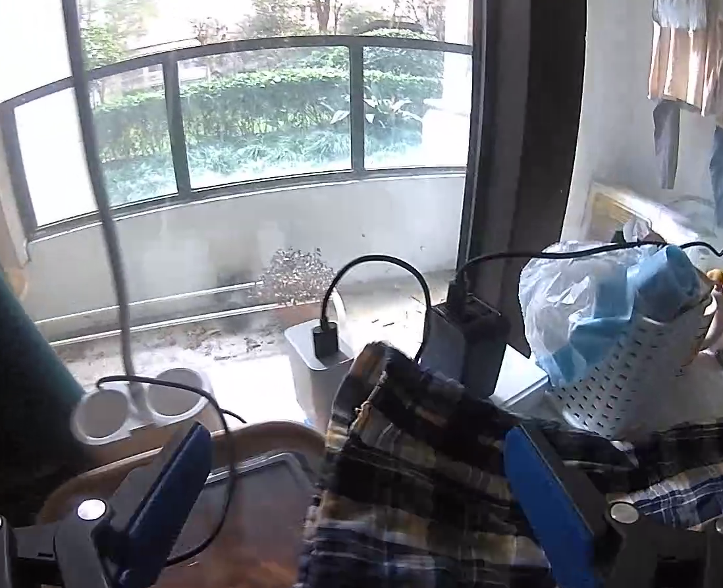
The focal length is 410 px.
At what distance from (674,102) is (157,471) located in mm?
1970

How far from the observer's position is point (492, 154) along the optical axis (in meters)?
0.305

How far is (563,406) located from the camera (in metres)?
0.276

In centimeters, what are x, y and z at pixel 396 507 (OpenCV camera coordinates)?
(1.5, 8.9, 15.3)

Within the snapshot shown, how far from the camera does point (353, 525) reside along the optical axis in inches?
5.47

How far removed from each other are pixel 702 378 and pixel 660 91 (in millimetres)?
1587

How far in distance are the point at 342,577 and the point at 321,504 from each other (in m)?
0.032

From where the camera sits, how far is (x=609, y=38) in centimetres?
137.3

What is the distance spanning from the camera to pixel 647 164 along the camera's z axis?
1.483 m

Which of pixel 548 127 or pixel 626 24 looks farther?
pixel 626 24

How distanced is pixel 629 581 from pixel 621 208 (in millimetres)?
2171

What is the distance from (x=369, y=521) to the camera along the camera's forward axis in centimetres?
14.2

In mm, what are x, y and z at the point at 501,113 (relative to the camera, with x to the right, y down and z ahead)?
(110, -143, 284)

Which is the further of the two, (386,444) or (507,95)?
(507,95)

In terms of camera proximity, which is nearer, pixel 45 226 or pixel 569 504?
pixel 569 504

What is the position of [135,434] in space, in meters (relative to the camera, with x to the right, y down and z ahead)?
(-0.119, 0.072, 0.180)

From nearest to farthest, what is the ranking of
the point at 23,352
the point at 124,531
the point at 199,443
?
the point at 124,531 → the point at 199,443 → the point at 23,352

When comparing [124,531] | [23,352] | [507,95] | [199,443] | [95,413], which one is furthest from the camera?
[507,95]

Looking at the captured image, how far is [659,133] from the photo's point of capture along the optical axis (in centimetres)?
135.6

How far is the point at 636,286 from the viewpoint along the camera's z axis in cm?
19.7

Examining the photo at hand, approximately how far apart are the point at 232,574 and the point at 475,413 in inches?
5.47

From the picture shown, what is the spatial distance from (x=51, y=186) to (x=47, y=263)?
34.6 centimetres

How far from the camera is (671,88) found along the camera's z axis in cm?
113.0
